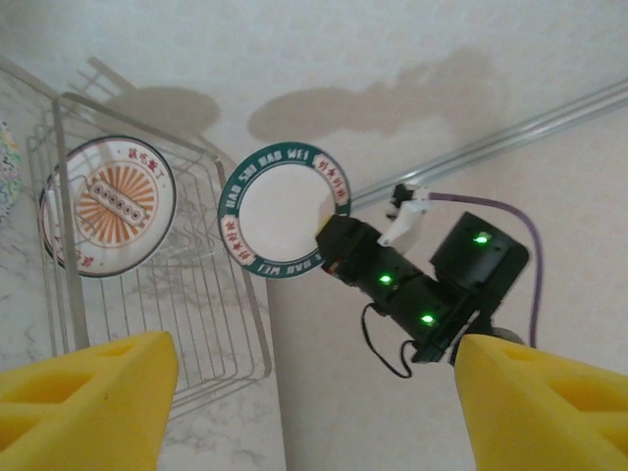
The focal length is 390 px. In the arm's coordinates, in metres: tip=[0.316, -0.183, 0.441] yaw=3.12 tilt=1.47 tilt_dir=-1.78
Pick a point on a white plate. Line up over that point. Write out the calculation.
White plate: at (288, 186)
Where the gripper would land: left of the image
Gap right in the image ≈ 0.161 m
Gap up in the image ≈ 0.371 m
Image right, in the arm's axes = (cos(yaw), sin(yaw)) = (cos(3.12), sin(3.12)) = (-1.000, 0.022)
Image up, in the arm's axes = (-sin(yaw), cos(yaw)) = (-0.022, -1.000)
Move = gap right × image right + gap up × image up = 0.161 × (-1.000, 0.022) + 0.371 × (-0.022, -1.000) = (-0.169, -0.367) m
New position = tip + move = (0.316, -0.183) + (-0.169, -0.367) = (0.147, -0.550) m
Distance to move = √((-0.169)² + (-0.367)²) = 0.404 m
Lined up already (within 0.02 m)? 0.404 ≥ 0.02, so no
